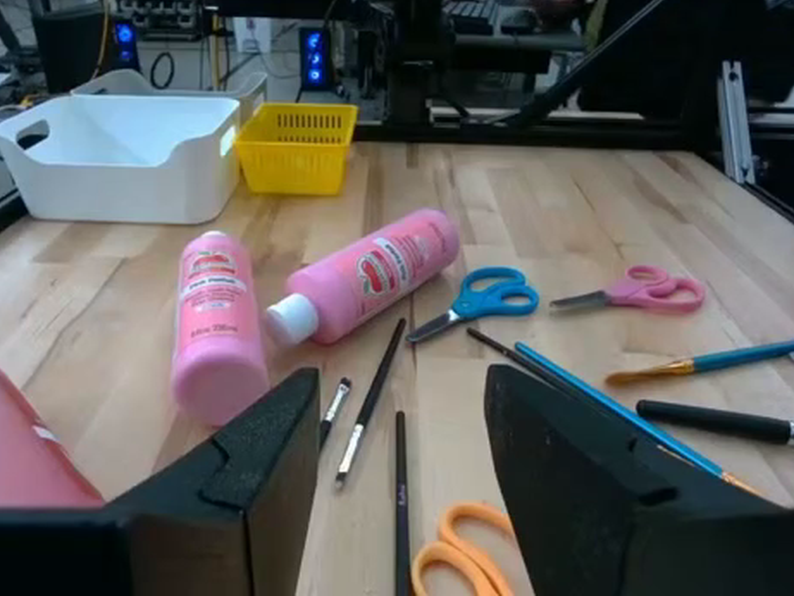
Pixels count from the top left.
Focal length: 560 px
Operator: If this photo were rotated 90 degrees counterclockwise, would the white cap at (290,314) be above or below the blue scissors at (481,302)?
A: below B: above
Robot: A
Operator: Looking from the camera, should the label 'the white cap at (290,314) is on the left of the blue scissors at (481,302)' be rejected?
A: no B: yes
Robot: A
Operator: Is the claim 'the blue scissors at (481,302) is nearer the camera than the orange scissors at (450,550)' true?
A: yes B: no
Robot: B
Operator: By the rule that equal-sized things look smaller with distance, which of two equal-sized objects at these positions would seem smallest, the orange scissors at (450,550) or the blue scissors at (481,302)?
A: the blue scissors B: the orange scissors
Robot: A
